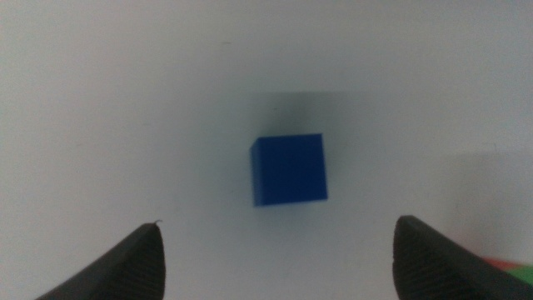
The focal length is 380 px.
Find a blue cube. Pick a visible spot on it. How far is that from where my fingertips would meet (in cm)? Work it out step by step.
Where the fingertips would meet: pixel (282, 242), depth ≈ 11.9 cm
Blue cube: pixel (287, 157), depth ≈ 28.3 cm
Forward = object depth − fingertip depth = 28.3 − 11.9 = 16.4 cm
Right of the fingertips ≈ 0.9 cm
Down from the fingertips ≈ -2.5 cm
Straight-line distance = √(forward² + right² + down²) = √(16.4² + 0.9² + (-2.5)²) = 16.6 cm
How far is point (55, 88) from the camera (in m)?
0.312
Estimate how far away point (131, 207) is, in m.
0.308
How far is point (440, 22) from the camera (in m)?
0.388
